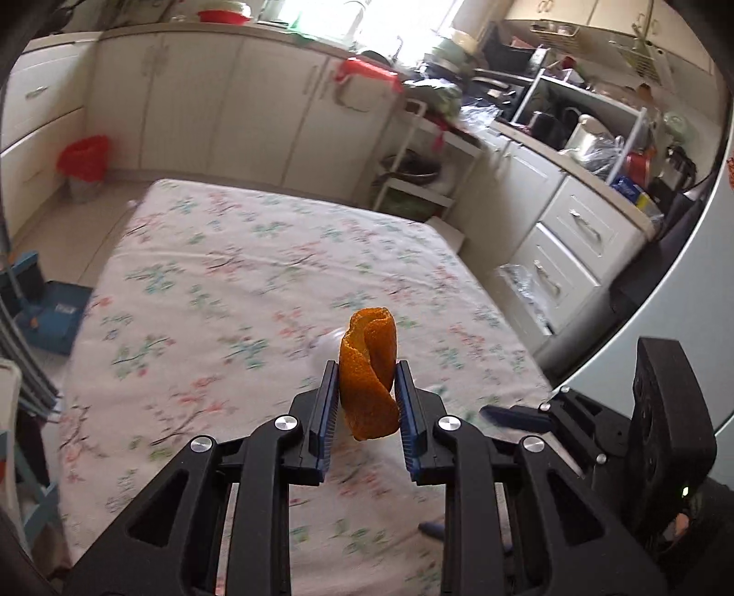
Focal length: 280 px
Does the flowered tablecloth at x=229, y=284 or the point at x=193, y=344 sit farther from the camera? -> flowered tablecloth at x=229, y=284
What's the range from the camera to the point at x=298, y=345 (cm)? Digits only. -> 22.5
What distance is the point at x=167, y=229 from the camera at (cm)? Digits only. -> 24.7
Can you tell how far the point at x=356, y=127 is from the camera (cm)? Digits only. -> 109.5
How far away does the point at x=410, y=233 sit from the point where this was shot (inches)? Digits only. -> 18.7
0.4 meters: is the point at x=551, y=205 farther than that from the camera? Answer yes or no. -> Yes
